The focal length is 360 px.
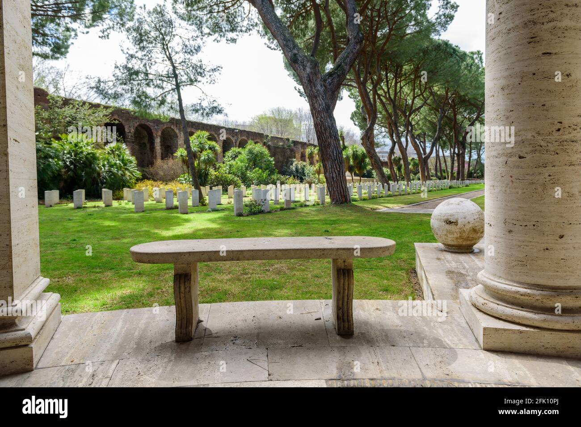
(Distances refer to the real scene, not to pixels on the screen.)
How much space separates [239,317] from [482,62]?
2934cm

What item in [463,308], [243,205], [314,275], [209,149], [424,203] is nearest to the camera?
[463,308]

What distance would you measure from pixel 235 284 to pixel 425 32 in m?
16.6

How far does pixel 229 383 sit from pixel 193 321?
72 cm

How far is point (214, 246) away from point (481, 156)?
5215 cm

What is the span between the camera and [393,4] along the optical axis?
49.7 ft

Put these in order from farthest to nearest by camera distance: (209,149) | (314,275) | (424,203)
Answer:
(209,149) → (424,203) → (314,275)

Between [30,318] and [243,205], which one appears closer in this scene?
[30,318]

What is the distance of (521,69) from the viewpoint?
2.16 m

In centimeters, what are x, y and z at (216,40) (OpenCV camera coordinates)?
(-266, -624, 1310)

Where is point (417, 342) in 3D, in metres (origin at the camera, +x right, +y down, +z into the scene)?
(0.85, 0.86, 2.43)

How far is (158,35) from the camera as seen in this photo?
12.6 meters

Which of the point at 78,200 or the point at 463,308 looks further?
the point at 78,200

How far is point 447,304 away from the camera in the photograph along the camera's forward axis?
3.05 metres

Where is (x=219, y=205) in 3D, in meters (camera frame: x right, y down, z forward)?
(-2.42, -0.27, 12.35)

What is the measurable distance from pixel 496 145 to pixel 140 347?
2648mm

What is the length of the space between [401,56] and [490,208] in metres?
17.6

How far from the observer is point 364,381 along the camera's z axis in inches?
75.8

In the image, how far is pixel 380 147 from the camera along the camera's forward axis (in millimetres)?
43094

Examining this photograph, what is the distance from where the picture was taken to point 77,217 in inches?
367

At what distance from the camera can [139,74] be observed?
12727 millimetres

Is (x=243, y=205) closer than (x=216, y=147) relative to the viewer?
Yes

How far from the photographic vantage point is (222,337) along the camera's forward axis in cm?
252
